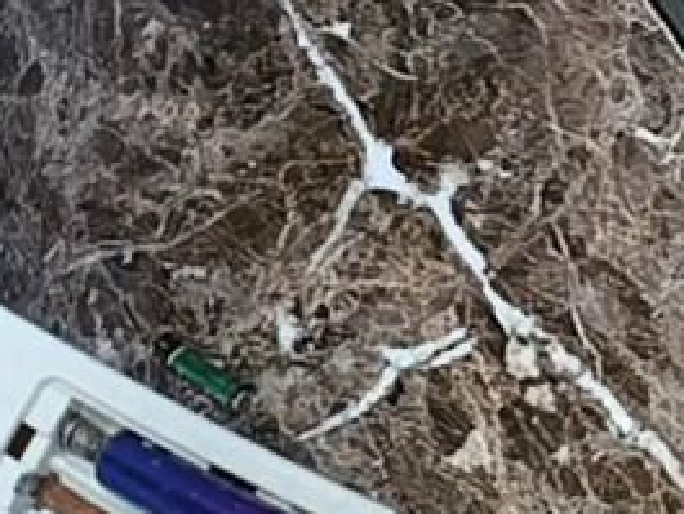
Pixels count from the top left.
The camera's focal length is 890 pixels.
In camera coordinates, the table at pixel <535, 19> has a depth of 30 centimeters.
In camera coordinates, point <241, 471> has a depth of 13 centimeters.
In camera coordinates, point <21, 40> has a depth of 39 centimeters.
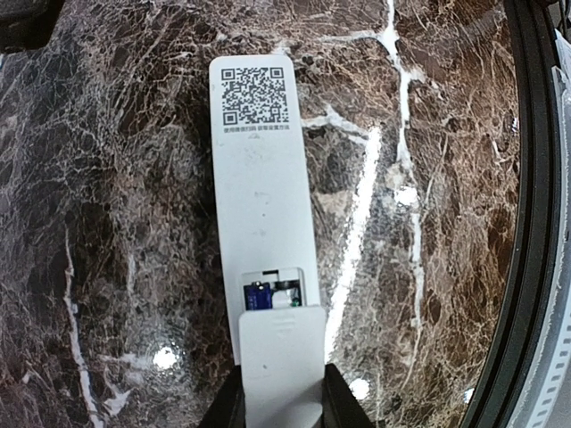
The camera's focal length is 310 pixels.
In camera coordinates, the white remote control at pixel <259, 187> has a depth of 11 centimeters.
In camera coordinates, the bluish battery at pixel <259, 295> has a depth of 11 centimeters.
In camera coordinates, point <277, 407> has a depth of 8 centimeters.
